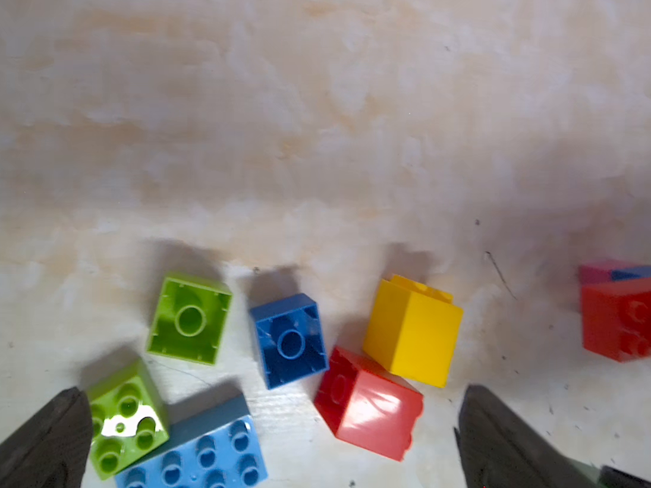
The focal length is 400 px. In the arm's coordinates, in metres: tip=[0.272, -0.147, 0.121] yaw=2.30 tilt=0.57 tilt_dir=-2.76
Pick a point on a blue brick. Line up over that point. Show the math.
Blue brick: at (206, 466)
Where the gripper would land: (226, 320)
Error right in the picture ≈ -0.009 m
Error up in the picture ≈ -0.061 m
Picture right, in the arm's axes = (cos(yaw), sin(yaw)) = (cos(2.30), sin(2.30)) = (-0.666, 0.746)
Picture up, in the arm's axes = (-sin(yaw), cos(yaw)) = (-0.746, -0.666)
Move = error right × picture right + error up × picture up = -0.009 × (-0.666, 0.746) + (-0.061) × (-0.746, -0.666) = (0.051, 0.034) m
Target = tip + move = (0.272, -0.147) + (0.051, 0.034) = (0.323, -0.113) m
Distance to move = √(0.051² + 0.034²) = 0.061 m
Lined up to begin with (within 0.02 m)? 0.061 ≥ 0.02, so no
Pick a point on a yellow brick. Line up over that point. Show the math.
Yellow brick: at (415, 320)
Where the gripper would land: (226, 320)
Error right in the picture ≈ 0.092 m
Error up in the picture ≈ -0.003 m
Picture right, in the arm's axes = (cos(yaw), sin(yaw)) = (cos(2.30), sin(2.30)) = (-0.666, 0.746)
Picture up, in the arm's axes = (-sin(yaw), cos(yaw)) = (-0.746, -0.666)
Move = error right × picture right + error up × picture up = 0.092 × (-0.666, 0.746) + (-0.003) × (-0.746, -0.666) = (-0.059, 0.071) m
Target = tip + move = (0.272, -0.147) + (-0.059, 0.071) = (0.213, -0.076) m
Distance to move = √((-0.059)² + 0.071²) = 0.092 m
Lined up to begin with (within 0.02 m)? 0.092 ≥ 0.02, so no
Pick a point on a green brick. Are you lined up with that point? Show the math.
Green brick: at (194, 302)
Where the gripper would land: (226, 320)
Error right in the picture ≈ -0.015 m
Error up in the picture ≈ 0.008 m
Picture right, in the arm's axes = (cos(yaw), sin(yaw)) = (cos(2.30), sin(2.30)) = (-0.666, 0.746)
Picture up, in the arm's axes = (-sin(yaw), cos(yaw)) = (-0.746, -0.666)
Move = error right × picture right + error up × picture up = -0.015 × (-0.666, 0.746) + 0.008 × (-0.746, -0.666) = (0.004, -0.017) m
Target = tip + move = (0.272, -0.147) + (0.004, -0.017) = (0.276, -0.164) m
Distance to move = √(0.004² + (-0.017)²) = 0.017 m
Lined up (within 0.02 m)? 0.017 < 0.02, so yes
